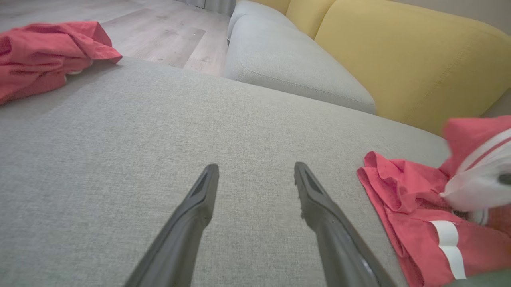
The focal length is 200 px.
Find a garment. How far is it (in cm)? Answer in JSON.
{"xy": [48, 51], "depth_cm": 20.5}
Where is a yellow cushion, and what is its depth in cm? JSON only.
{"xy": [426, 57], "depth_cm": 62.7}
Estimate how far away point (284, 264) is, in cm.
16.4
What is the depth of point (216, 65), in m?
1.432
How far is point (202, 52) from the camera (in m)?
1.554
